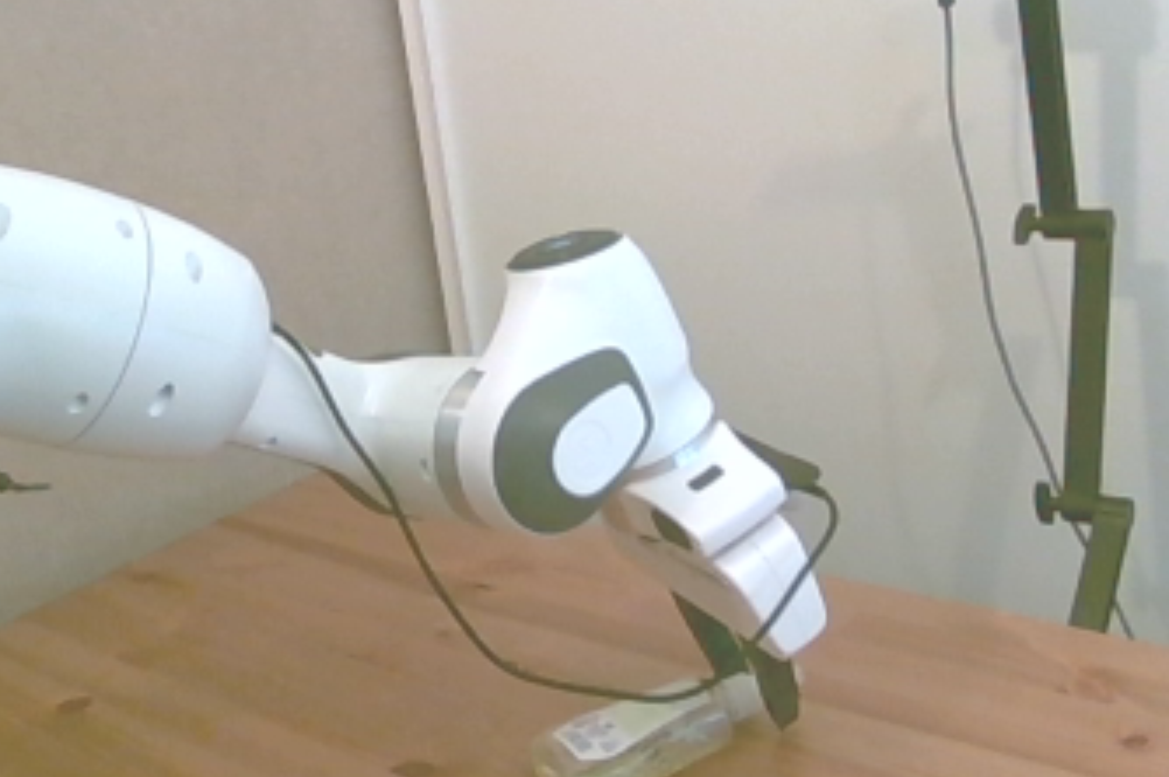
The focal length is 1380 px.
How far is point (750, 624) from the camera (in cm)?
78.6
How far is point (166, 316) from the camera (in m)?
0.543
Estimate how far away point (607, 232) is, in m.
0.765
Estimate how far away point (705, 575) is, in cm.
81.2
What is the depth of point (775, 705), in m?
0.856
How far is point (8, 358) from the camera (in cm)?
51.2
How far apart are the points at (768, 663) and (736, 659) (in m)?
0.073
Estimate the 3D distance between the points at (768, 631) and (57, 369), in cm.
42.1
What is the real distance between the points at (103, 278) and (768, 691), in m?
0.508
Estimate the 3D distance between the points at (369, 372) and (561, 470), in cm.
14.1
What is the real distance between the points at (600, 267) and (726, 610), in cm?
22.5
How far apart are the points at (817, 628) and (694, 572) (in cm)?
8.5
